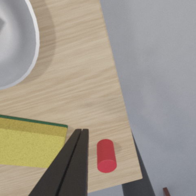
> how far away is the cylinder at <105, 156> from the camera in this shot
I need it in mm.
205 mm
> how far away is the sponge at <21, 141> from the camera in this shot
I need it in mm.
195 mm
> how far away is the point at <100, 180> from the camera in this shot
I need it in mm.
295 mm
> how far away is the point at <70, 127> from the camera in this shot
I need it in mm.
226 mm
